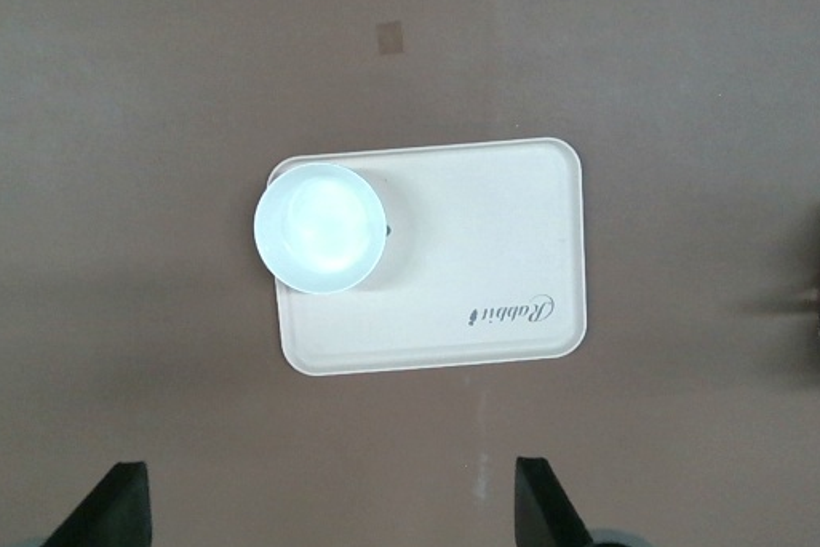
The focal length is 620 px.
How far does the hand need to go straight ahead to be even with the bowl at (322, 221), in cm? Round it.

43 cm

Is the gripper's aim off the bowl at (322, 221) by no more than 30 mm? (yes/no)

no

